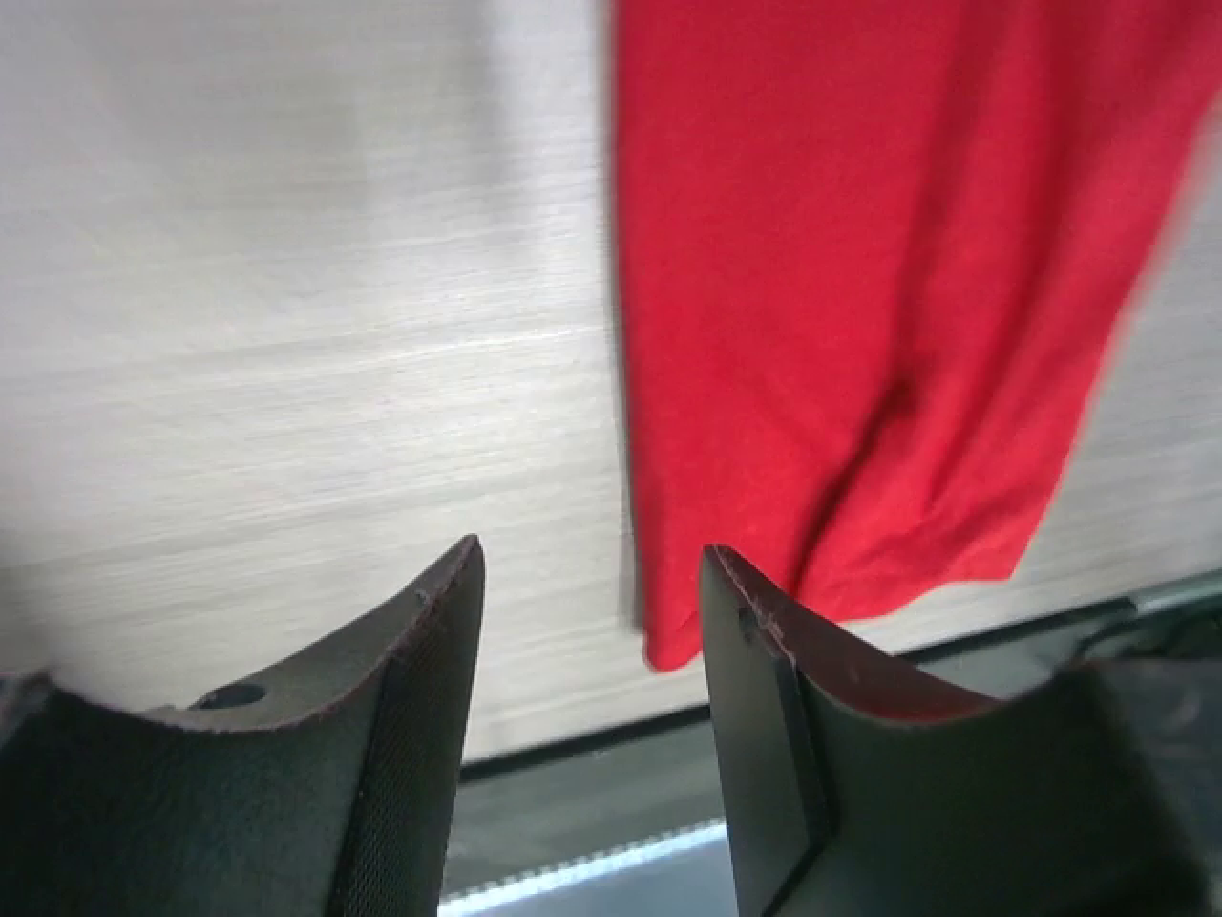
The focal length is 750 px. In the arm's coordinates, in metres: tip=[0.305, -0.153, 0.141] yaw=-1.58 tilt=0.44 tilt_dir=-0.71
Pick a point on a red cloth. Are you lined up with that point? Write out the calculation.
Red cloth: at (892, 209)
Going straight down, the gripper lands at: (489, 330)
Error right in the picture ≈ 0.146 m
Error up in the picture ≈ 0.032 m
Picture right, in the arm's axes = (cos(yaw), sin(yaw)) = (cos(-1.58), sin(-1.58)) = (-0.009, -1.000)
Picture up, in the arm's axes = (-sin(yaw), cos(yaw)) = (1.000, -0.009)
Move = error right × picture right + error up × picture up = 0.146 × (-0.009, -1.000) + 0.032 × (1.000, -0.009) = (0.031, -0.146) m
Goal = tip + move = (0.305, -0.153) + (0.031, -0.146) = (0.336, -0.299) m
Distance to move = √(0.031² + (-0.146)²) = 0.149 m
Lined up (within 0.02 m)? 0.149 ≥ 0.02, so no
